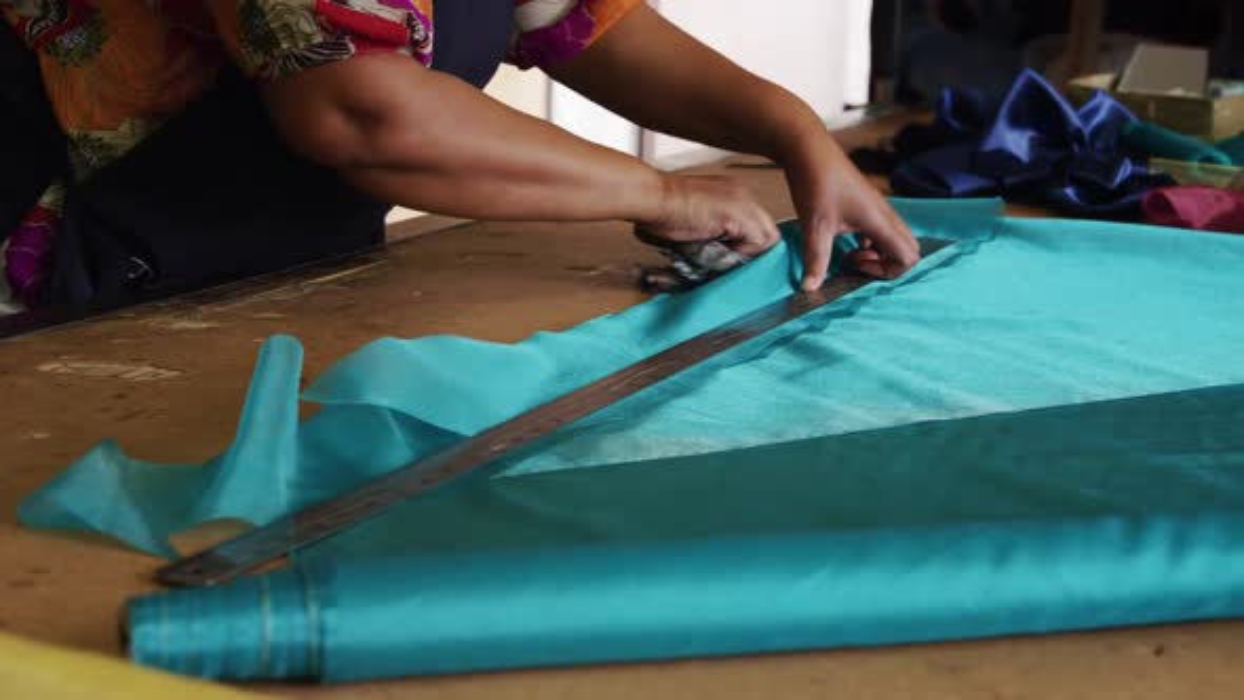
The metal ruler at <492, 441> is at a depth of 1.41 meters.
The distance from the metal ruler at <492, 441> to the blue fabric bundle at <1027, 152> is 1.13 meters.
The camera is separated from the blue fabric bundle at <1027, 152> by 2.39 meters.
